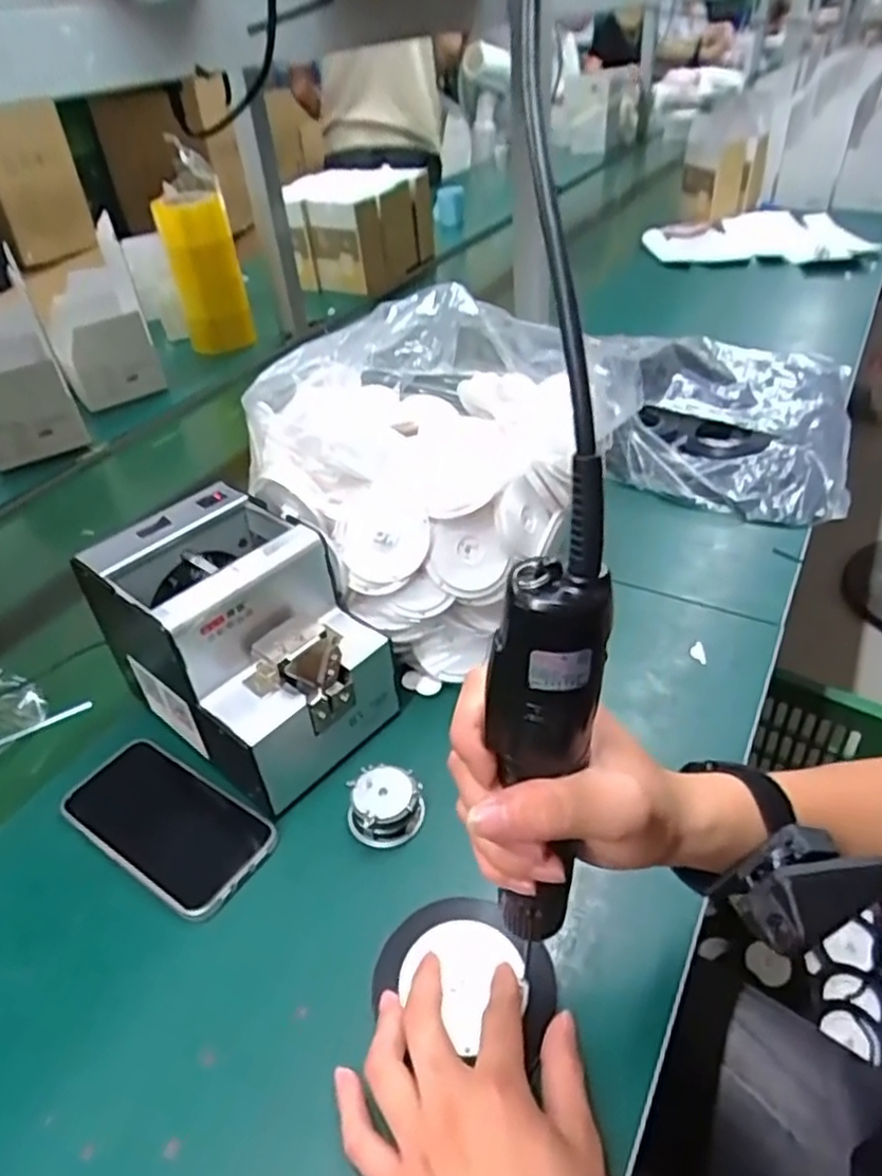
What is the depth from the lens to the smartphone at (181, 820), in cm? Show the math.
Opposite edges: (101, 766), (243, 884)
True size across the view ≈ 12.4 cm
Size in pixels = √((243 − 101)² + (884 − 766)²) = 185 px
Focal length ≈ 730 px
Distance = focal length × true size ÷ size in pixels = 730 × 12.4 ÷ 185 = 48.9 cm
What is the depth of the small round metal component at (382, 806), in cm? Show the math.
Opposite edges: (386, 764), (386, 849)
True size across the view ≈ 5.6 cm
Size in pixels = 849 − 764 = 85 px
Distance = focal length × true size ÷ size in pixels = 730 × 5.6 ÷ 85 = 48.1 cm
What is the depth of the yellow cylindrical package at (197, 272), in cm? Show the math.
Opposite edges: (187, 198), (227, 353)
True size across the view ≈ 25.7 cm
Size in pixels = √((227 − 187)² + (353 − 198)²) = 160 px
Distance = focal length × true size ÷ size in pixels = 730 × 25.7 ÷ 160 = 117.3 cm
